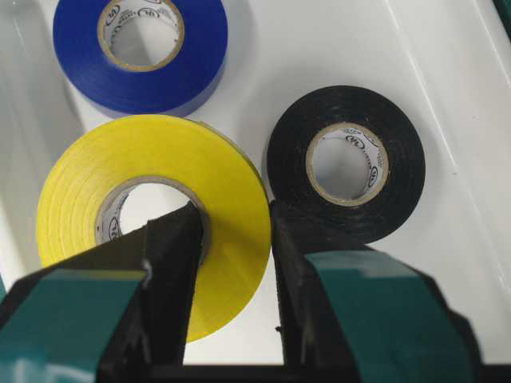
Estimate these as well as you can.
A grasp on the black tape at [288, 159] requires a jaw opening of about 6.9 centimetres.
Comparing the blue tape at [199, 49] and the yellow tape at [232, 183], the smaller distance from the camera belongs to the yellow tape.
